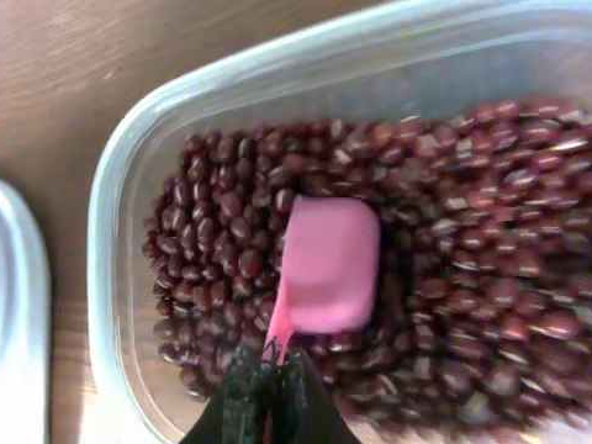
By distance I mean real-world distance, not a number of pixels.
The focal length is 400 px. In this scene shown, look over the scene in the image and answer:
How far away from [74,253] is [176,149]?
0.507ft

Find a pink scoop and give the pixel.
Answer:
[327, 265]

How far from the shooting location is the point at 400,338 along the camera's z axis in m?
0.11

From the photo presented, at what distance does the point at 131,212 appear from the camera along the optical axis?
5.14 inches

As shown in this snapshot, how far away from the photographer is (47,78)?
0.873ft

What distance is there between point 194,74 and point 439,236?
83mm

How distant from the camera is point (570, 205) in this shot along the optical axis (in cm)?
10.0

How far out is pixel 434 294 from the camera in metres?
0.11

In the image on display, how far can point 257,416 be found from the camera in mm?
63

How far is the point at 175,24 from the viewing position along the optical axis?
0.22m

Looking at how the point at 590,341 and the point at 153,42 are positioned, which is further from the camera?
the point at 153,42

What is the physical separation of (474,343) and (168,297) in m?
0.09

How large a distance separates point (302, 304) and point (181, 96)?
2.70 inches

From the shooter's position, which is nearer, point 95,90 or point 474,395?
point 474,395

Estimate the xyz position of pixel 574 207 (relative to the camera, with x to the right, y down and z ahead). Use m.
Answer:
(0.068, -0.003, 0.100)

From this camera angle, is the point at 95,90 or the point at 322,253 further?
the point at 95,90

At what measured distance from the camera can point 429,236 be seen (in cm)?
11.2

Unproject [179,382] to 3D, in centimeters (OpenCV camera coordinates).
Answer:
(-3.9, 5.3, 13.1)
